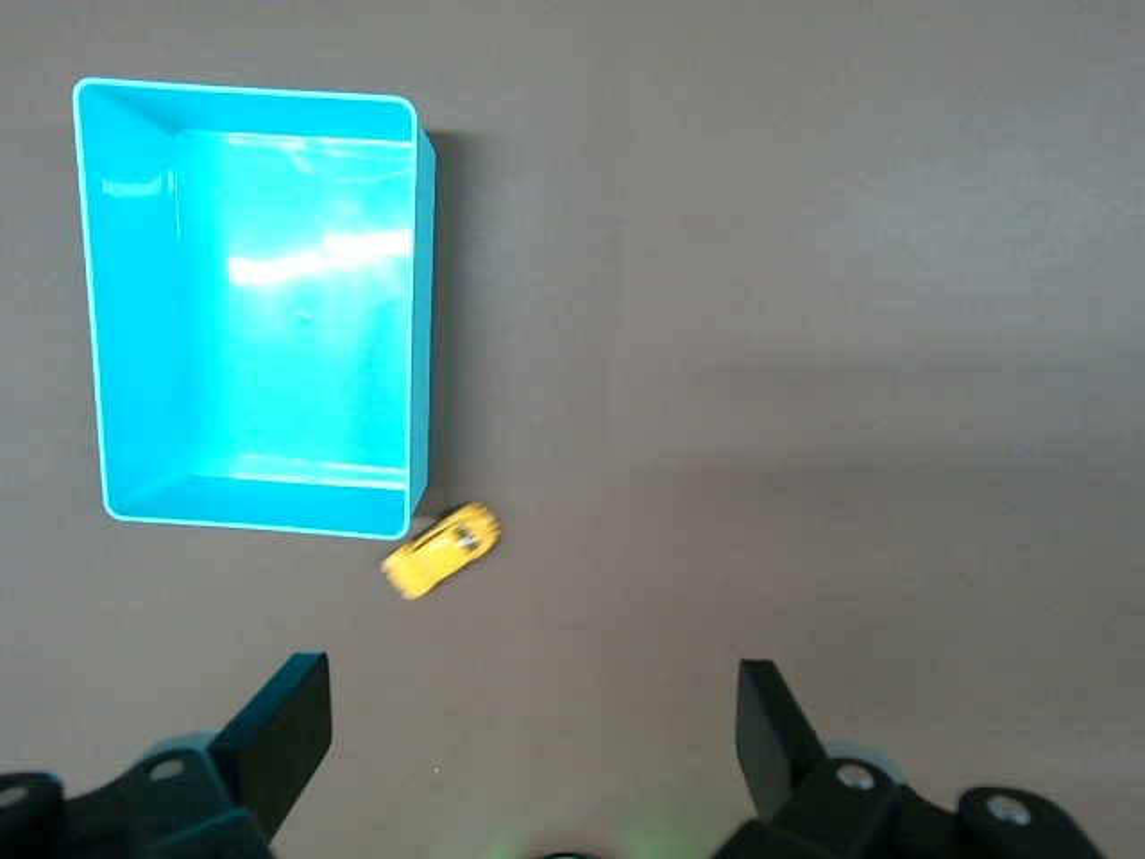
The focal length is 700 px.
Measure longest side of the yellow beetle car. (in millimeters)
112 mm
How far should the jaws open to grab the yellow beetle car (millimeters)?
47 mm
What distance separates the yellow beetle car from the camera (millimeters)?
614 mm
